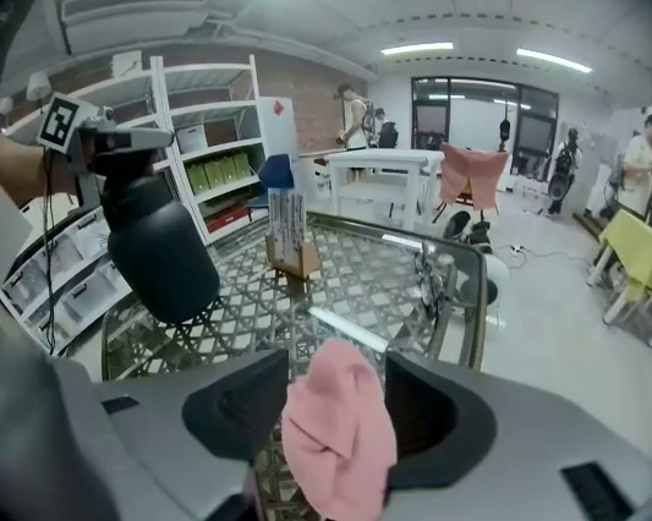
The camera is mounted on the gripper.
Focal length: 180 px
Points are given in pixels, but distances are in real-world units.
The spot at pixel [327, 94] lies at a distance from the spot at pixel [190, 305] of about 170.1 inches.
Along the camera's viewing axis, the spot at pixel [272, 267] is 14.7 inches out.
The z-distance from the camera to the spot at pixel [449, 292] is 9.8 inches.
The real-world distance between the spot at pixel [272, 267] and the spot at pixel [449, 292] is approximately 12.9 inches.
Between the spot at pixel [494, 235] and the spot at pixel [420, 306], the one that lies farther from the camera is the spot at pixel [494, 235].
